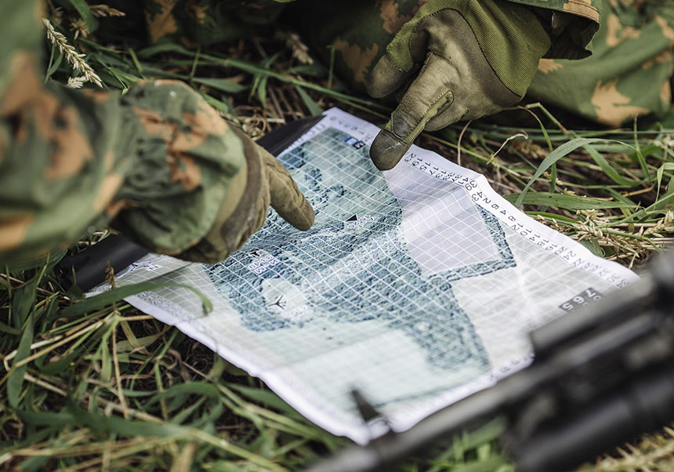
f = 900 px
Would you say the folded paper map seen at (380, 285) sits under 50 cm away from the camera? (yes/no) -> no
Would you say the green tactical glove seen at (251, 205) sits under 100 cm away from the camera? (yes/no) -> yes
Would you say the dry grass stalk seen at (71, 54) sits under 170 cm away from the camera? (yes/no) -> yes
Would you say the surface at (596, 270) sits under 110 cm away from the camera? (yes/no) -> yes
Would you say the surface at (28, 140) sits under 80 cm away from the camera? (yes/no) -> yes
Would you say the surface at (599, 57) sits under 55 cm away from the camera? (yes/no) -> no
